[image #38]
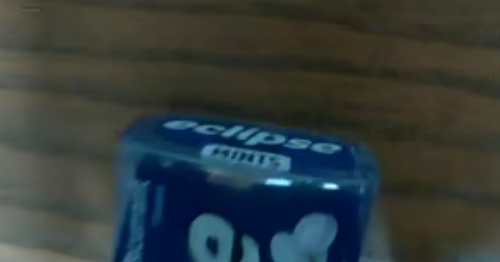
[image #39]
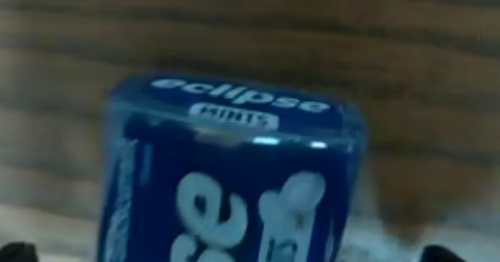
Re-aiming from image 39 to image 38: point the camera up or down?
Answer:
up
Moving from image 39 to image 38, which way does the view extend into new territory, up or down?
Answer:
up
